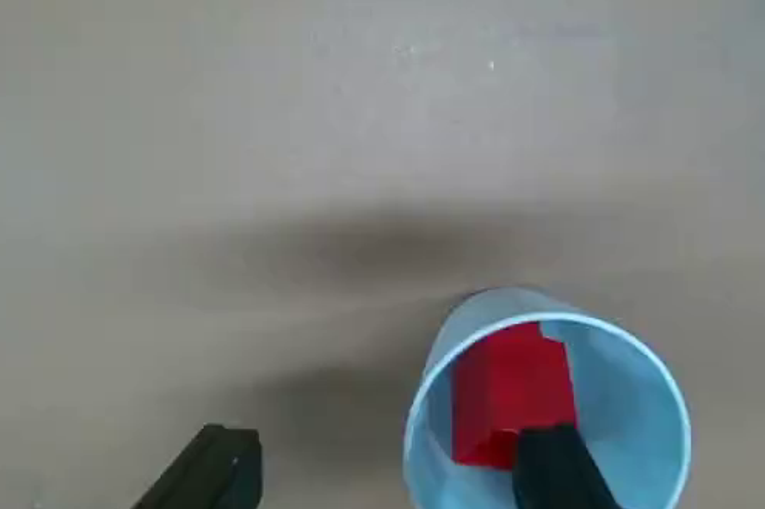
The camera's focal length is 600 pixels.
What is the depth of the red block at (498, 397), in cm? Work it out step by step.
True size: about 4.1 cm
Opposite edges: (452, 397), (572, 397)
Size in pixels = 572 - 452 = 120 px
Distance from the camera = focal length * true size / size in pixels = 600 * 4.1 / 120 = 20.5 cm
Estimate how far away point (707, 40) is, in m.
0.225
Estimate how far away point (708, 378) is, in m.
0.244
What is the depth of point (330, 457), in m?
0.244
